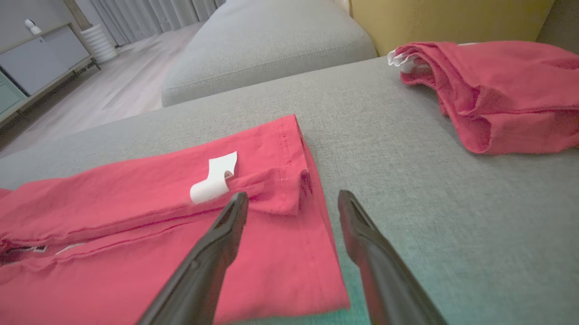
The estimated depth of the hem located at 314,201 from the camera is 0.15 metres.
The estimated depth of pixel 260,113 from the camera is 0.26 metres.
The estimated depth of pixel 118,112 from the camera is 1.43 metres.
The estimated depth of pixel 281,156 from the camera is 0.18 metres.
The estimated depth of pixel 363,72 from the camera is 0.29 metres.
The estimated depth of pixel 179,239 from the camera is 0.15 metres.
